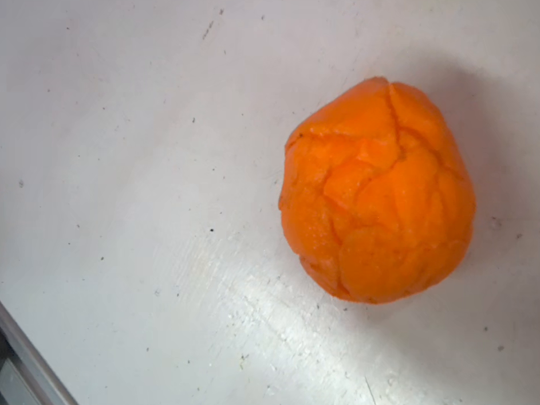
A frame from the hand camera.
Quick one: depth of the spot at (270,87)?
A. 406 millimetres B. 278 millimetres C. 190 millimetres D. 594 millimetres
C.
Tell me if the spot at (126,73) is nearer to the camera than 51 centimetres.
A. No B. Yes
B.
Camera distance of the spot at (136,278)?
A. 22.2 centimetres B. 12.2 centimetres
A.
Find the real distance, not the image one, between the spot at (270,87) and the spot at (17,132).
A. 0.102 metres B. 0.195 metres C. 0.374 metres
B.
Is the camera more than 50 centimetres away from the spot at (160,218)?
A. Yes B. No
B.
